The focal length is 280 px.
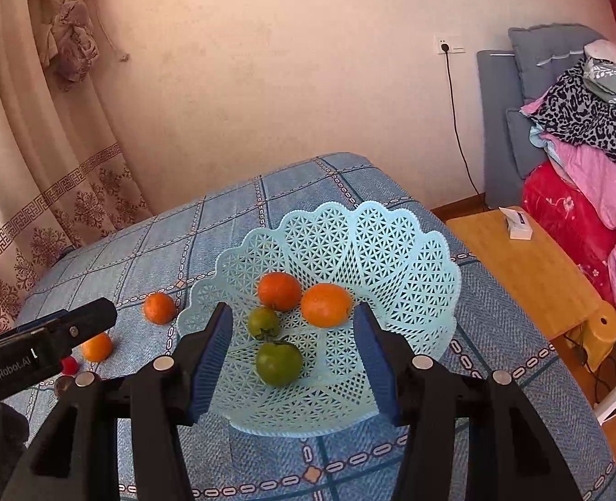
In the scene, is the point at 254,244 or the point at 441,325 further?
the point at 254,244

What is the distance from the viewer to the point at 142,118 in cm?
92.9

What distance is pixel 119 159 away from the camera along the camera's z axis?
0.95 metres

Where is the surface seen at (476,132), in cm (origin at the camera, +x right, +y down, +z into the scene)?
(88.6, -59.5, 117.1)

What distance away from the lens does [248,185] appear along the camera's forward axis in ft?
1.76

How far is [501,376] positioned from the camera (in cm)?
6.6

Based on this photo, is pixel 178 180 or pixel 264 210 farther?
pixel 178 180

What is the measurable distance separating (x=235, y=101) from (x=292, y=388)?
3.536 ft

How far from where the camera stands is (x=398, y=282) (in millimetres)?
226

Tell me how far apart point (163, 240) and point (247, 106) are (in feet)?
2.56

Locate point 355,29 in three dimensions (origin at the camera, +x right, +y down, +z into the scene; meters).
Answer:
(0.208, -0.879, 0.861)

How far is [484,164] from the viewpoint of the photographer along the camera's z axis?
1.27 m

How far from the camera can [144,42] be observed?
0.74m

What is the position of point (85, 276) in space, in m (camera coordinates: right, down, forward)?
(-0.420, 0.054, 0.410)

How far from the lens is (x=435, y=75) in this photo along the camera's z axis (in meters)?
0.99

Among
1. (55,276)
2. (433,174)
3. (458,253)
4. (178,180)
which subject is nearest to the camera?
(458,253)

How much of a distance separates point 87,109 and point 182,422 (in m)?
1.27

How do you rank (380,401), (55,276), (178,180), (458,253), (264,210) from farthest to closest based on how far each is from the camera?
(178,180)
(55,276)
(264,210)
(458,253)
(380,401)

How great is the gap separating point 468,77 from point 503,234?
78.7cm

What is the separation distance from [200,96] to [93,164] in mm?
540

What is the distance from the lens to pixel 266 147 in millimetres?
1101

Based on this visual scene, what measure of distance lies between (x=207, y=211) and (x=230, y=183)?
72.5 centimetres
